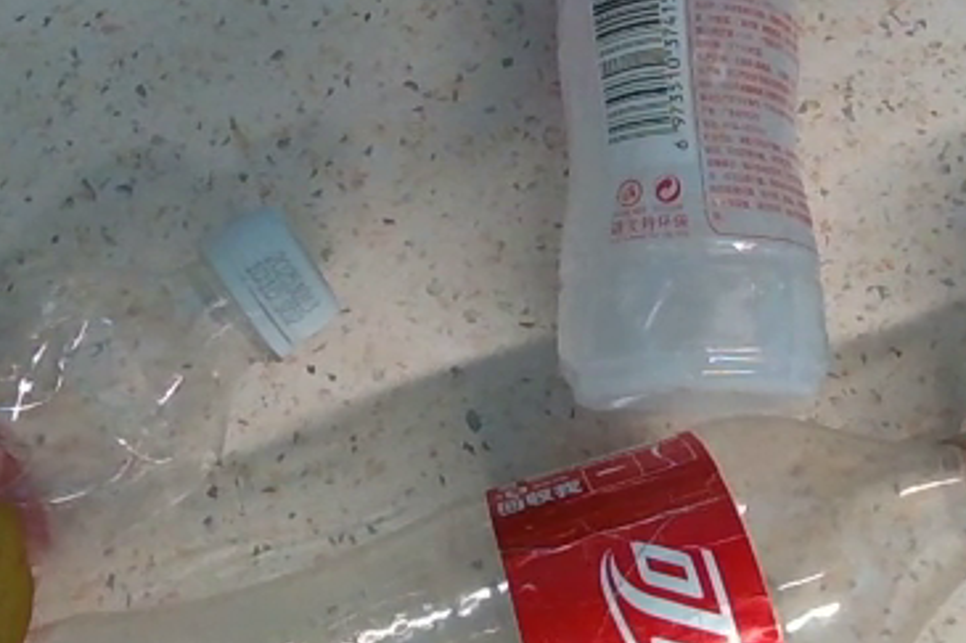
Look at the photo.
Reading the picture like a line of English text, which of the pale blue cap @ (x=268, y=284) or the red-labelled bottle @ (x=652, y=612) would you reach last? the red-labelled bottle
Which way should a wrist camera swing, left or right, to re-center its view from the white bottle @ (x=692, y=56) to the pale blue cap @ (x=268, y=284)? left
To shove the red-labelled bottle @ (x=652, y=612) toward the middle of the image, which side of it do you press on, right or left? right
